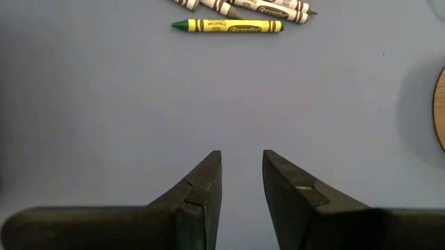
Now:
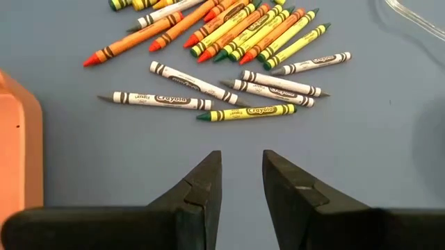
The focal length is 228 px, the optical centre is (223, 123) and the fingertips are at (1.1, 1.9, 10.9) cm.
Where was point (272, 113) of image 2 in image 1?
[257, 30]
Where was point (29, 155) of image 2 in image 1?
out of view
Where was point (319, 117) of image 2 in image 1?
[307, 42]
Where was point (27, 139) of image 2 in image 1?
out of view
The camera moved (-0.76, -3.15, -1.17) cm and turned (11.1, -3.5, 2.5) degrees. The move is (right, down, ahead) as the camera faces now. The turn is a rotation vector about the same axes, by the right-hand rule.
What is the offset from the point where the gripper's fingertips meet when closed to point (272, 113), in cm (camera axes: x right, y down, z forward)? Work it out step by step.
In image 1: (257, 30)
Lens distortion: small
Without the rotation = (257, 30) rotated by (-11.1, 3.5, -2.5) degrees = (266, 76)
Parallax in y = 76 - 113 = -37 px
Pixels from centre = 76 - 123 = -47 px
Depth = (focal length * move down - pixels from centre * move ahead) / parallax = (228 * (-3.15) - (-47) * (-1.17)) / (-37) = (-718.2 - 54.99) / (-37) = -773.19 / (-37) = 20.9 cm
Right of the camera = (x - centre x) * depth / focal length = (272 - 223) * 20.9 / 228 = 4.5 cm
Down from the camera = (y - centre y) * depth / focal length = (113 - 123) * 20.9 / 228 = -0.9 cm
Offset = (right, down, depth) - fingertips = (4.5, -0.9, 20.9) - (1.1, 1.9, 10.9) = (3.4, -2.8, 10.0) cm
Between the fingers? no
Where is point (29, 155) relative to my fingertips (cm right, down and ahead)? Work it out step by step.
In image 1: out of view, so can't triangulate
Depth ≈ 13.5 cm
Right of the camera = (x - centre x) * depth / focal length = (29 - 223) * 13.5 / 228 = -11.5 cm
Down from the camera = (y - centre y) * depth / focal length = (155 - 123) * 13.5 / 228 = 1.9 cm
Offset = (right, down, depth) - fingertips = (-11.5, 1.9, 13.5) - (1.1, 1.9, 10.9) = (-12.6, 0.0, 2.6) cm
Between the fingers? no
